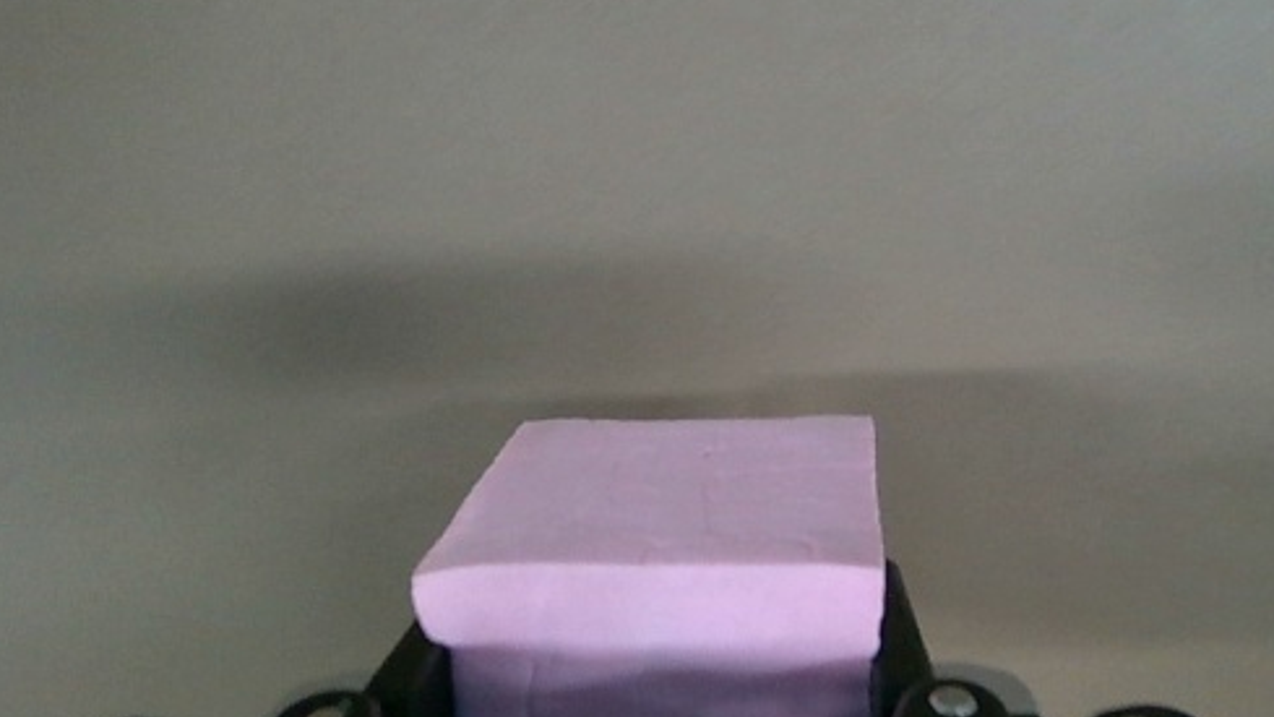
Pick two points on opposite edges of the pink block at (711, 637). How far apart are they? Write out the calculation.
Actual span ≈ 5.8 cm
Opposite edges: (431, 637), (876, 637)
Span in pixels = 876 - 431 = 445 px
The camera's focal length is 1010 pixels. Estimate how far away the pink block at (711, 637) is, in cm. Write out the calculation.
Depth = focal length × actual span / span in pixels = 1010 × 5.8 / 445 = 13.2 cm
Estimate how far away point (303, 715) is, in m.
0.11
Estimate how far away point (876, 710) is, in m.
0.12
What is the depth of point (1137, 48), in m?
0.23
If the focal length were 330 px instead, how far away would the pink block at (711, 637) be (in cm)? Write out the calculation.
Depth = focal length × actual span / span in pixels = 330 × 5.8 / 445 = 4.3 cm
